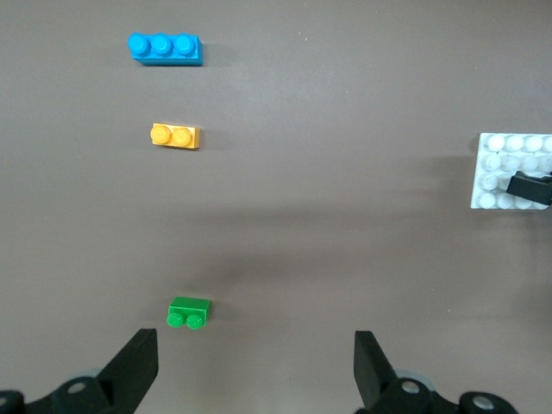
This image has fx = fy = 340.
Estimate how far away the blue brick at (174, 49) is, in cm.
45.6
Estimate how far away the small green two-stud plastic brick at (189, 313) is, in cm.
57.5
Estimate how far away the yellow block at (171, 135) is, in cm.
48.6
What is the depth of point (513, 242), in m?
0.59
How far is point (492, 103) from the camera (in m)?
0.54
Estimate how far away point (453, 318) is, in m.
0.61
